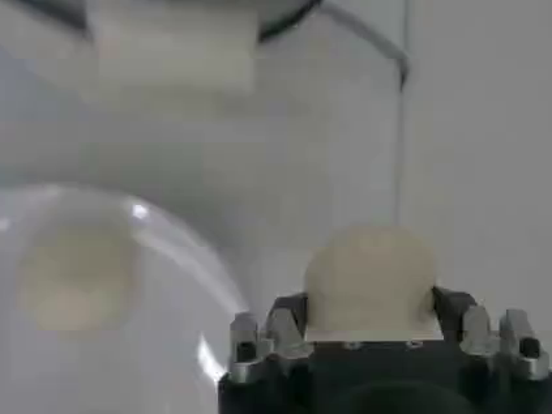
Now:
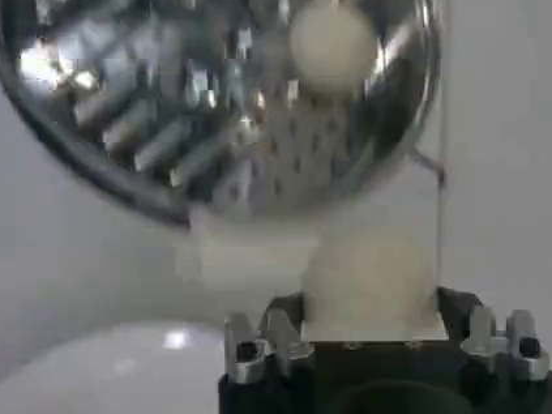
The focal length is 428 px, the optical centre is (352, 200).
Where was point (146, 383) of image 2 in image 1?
[58, 263]
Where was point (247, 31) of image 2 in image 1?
out of view
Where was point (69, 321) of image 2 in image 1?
out of view
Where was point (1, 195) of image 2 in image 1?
out of view
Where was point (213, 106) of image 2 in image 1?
out of view
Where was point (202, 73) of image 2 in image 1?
out of view
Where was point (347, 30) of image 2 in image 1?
out of view
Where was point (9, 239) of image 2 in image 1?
out of view
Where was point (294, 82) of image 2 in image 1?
out of view
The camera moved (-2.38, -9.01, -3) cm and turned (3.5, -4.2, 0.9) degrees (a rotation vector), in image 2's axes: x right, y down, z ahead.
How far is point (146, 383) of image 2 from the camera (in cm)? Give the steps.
Match in image 1: (58, 263)
Lens distortion: small
Without the rotation = (58, 263) rotated by (-3.5, 4.2, -0.9) degrees = (100, 291)
Shift in y = 291 - 383 = -92 px
Pixels from centre = 291 - 200 = 91 px
Depth = (focal length * move down - pixels from centre * move ahead) / shift = (428 * (-9.01) - 91 * (-3)) / (-92) = (-3856.28 - (-273)) / (-92) = -3583.28 / (-92) = 38.9 cm
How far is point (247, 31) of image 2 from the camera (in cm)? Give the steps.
Match in image 1: out of view, so can't triangulate
Depth ~ 33.5 cm
